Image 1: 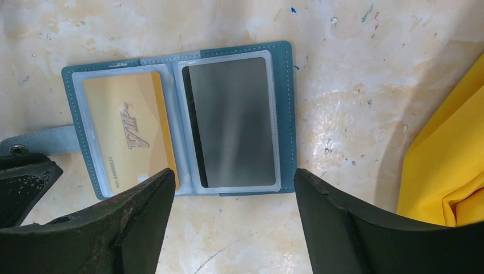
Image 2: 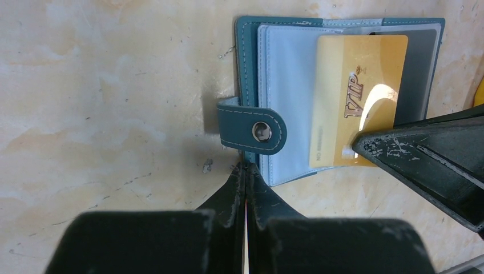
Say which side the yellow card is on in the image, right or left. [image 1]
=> left
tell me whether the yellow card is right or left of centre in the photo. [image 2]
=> right
